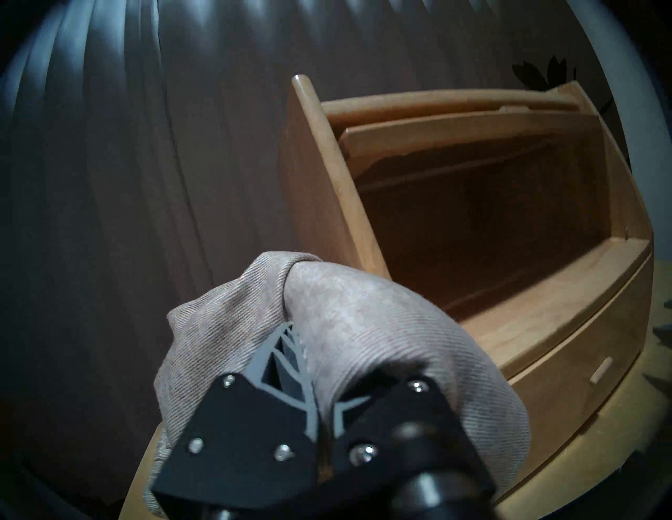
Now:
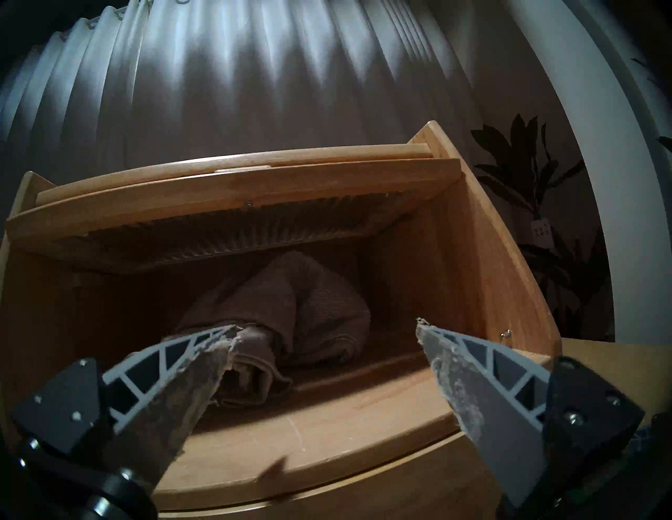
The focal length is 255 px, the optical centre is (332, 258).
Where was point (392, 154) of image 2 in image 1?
[562, 103]
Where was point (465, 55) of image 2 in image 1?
out of view
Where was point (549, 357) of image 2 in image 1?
[649, 241]
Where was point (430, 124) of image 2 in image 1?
[574, 84]
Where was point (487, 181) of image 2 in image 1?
hidden
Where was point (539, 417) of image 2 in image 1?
on the gripper
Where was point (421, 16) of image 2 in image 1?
out of view
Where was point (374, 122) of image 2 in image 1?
[416, 53]
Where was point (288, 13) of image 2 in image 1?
out of view
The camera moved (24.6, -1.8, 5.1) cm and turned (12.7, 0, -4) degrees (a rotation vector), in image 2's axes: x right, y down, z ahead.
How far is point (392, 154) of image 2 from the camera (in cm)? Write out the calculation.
In image 1: (562, 103)
Lens distortion: too large to triangulate
Estimated depth: about 23.6 cm
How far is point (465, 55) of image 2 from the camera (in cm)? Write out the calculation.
In image 1: out of view, so can't triangulate
Estimated depth: about 142.2 cm
